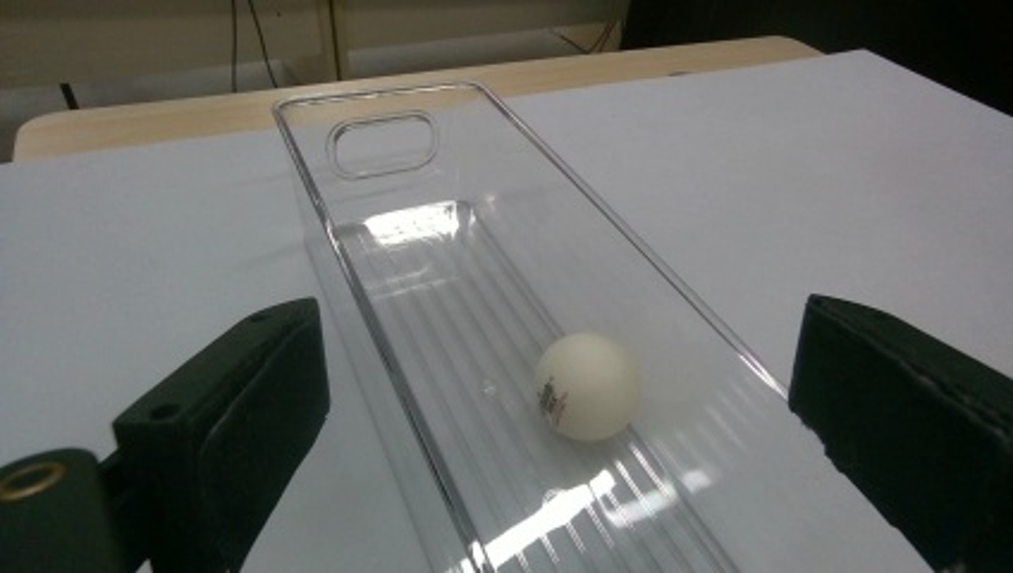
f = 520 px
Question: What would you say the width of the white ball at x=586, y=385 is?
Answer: roughly 3.5 centimeters

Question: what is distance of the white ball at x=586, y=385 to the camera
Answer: roughly 18.1 centimeters

